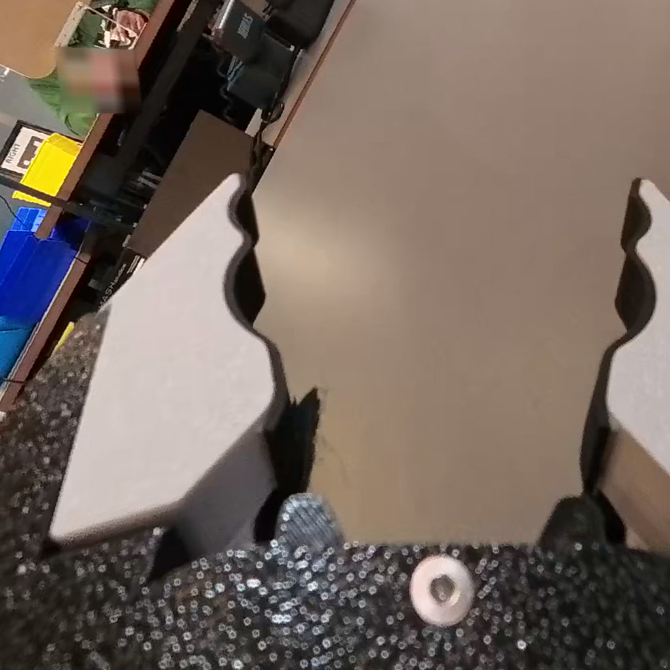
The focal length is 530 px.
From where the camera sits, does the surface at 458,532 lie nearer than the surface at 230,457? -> No.
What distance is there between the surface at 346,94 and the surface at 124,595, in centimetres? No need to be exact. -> 39
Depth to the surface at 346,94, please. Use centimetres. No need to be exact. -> 39
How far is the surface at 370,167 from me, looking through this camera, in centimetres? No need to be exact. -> 31
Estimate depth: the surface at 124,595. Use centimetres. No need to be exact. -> 6
